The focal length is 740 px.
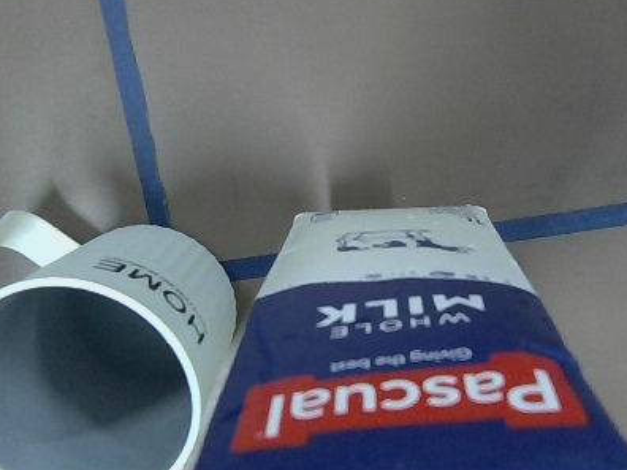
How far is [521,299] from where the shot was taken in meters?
0.157

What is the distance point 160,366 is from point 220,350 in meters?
0.072

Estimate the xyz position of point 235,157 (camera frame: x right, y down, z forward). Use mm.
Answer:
(-33, -32, 315)

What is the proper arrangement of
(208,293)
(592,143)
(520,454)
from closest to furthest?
(520,454) → (208,293) → (592,143)

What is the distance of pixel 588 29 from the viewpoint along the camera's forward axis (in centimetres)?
29.5

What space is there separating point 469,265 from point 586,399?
72mm

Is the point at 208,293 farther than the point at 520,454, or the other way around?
the point at 208,293

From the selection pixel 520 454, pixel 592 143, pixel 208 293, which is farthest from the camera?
pixel 592 143

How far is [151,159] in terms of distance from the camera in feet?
1.039

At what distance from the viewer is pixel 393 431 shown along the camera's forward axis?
0.110 m

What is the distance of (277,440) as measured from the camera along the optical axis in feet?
0.368

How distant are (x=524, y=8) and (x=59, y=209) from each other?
21.0 cm

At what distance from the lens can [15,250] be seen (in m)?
0.329

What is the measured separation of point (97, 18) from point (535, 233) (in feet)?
0.660

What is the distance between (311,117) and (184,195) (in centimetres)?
6.3

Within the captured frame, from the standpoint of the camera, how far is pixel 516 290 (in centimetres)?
16.4

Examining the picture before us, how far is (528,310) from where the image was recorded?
150mm

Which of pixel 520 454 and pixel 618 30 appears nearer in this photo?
pixel 520 454

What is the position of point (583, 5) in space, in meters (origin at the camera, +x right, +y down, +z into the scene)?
(0.107, -0.091, 0.293)

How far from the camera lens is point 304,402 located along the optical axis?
0.122m

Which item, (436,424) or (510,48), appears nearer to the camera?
(436,424)

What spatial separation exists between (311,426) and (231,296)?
208 mm

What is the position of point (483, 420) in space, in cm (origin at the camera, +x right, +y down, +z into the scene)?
(2.6, 2.8, 11.0)
